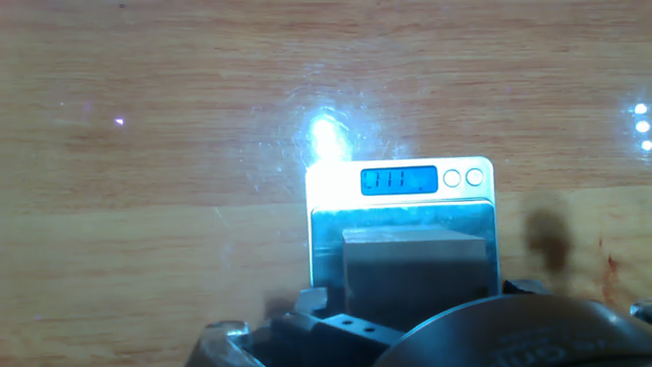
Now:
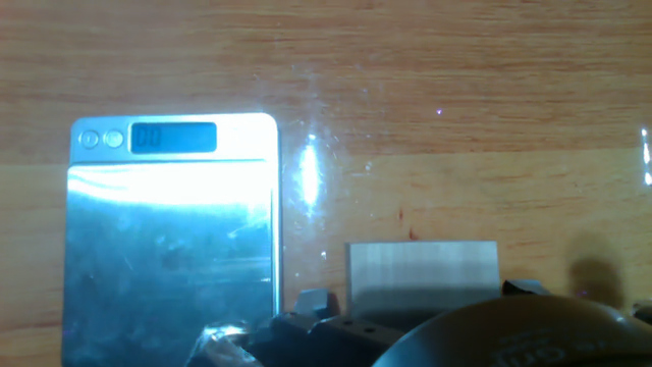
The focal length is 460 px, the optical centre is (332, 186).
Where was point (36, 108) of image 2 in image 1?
[263, 153]
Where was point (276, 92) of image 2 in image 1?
[481, 132]
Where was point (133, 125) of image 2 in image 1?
[362, 171]
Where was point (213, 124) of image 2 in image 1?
[434, 167]
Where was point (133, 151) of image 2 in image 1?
[363, 193]
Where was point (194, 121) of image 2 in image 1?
[416, 165]
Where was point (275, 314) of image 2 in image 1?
hidden
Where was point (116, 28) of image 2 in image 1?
[331, 76]
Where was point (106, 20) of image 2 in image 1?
[321, 69]
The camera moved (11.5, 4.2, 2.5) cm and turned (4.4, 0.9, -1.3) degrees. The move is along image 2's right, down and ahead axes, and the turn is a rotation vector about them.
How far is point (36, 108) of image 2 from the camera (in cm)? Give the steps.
Same point in image 1: (263, 153)
Lens distortion: small
Without the rotation = (263, 153) rotated by (-4.4, -0.9, 1.3) degrees = (256, 187)
Disparity in x = 256 - 36 = 220 px
Pixels from centre = 256 - 332 = -76 px
Depth = (focal length × move right - pixels from centre × move ahead) / disparity = (460 × 11.5 - (-76) × 2.5) / 220 = (5290 - (-190)) / 220 = 5480 / 220 = 24.9 cm
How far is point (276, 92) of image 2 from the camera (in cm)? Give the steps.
Same point in image 1: (481, 132)
Lens distortion: small
Without the rotation = (481, 132) rotated by (-4.4, -0.9, 1.3) degrees = (473, 171)
Disparity in x = 473 - 276 = 197 px
Pixels from centre = 473 - 332 = 141 px
Depth = (focal length × move right - pixels from centre × move ahead) / disparity = (460 × 11.5 - 141 × 2.5) / 197 = (5290 - 352.5) / 197 = 4937.5 / 197 = 25.1 cm
